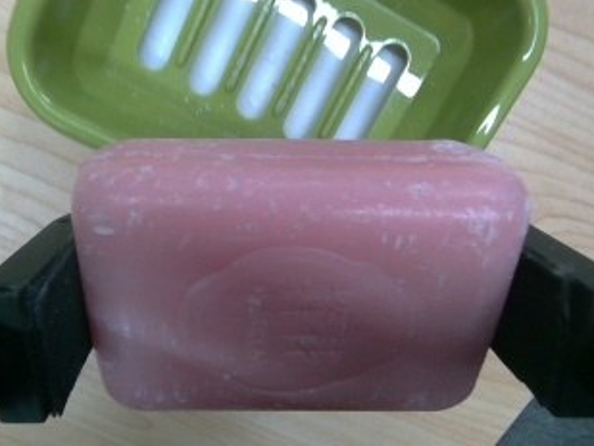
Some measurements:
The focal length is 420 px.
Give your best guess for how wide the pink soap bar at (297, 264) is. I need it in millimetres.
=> Close to 50 mm.
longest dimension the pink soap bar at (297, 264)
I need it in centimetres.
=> Around 7.4 cm long.
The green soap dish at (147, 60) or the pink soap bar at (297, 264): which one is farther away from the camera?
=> Looks like the green soap dish.
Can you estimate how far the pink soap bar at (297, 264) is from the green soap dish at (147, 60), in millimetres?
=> Roughly 100 mm in a straight line.
